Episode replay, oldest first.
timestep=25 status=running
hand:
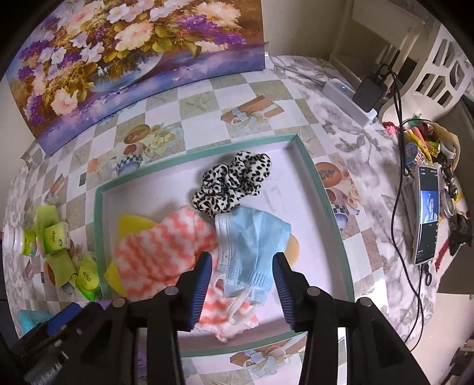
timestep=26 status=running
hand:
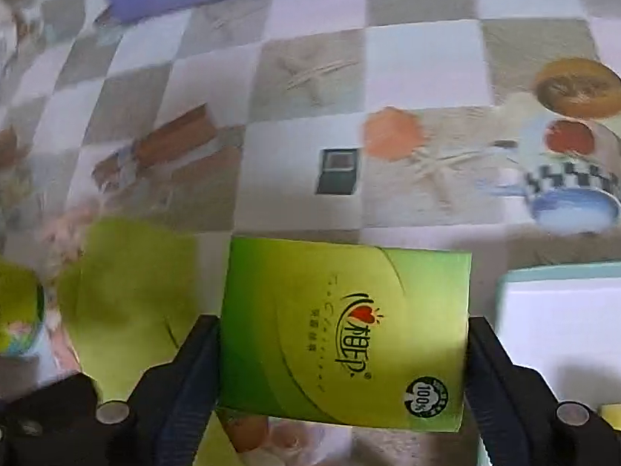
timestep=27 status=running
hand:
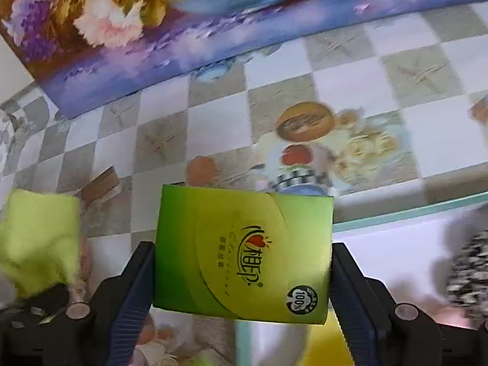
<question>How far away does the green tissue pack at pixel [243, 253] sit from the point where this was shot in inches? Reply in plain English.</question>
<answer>That's 4.2 inches.</answer>
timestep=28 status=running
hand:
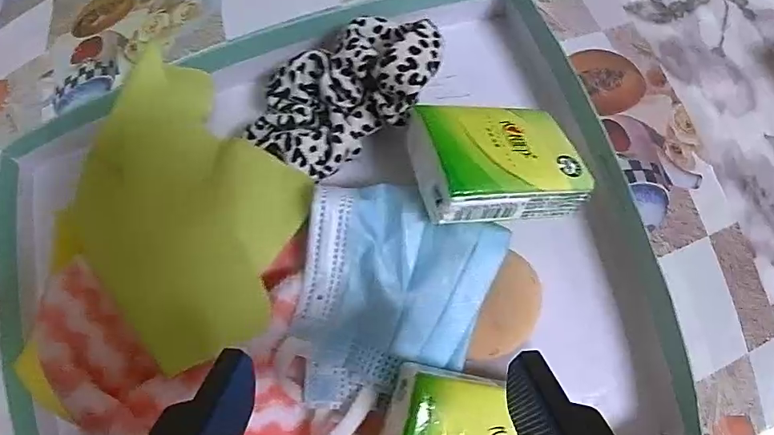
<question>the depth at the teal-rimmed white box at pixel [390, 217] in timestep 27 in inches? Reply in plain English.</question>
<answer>Maybe 7.7 inches.</answer>
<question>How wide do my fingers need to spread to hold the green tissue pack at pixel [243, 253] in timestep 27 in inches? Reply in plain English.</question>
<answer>My estimate is 2.4 inches.</answer>
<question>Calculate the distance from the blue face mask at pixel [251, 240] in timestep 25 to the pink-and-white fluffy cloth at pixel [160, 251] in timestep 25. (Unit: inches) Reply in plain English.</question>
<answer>Around 3.5 inches.</answer>
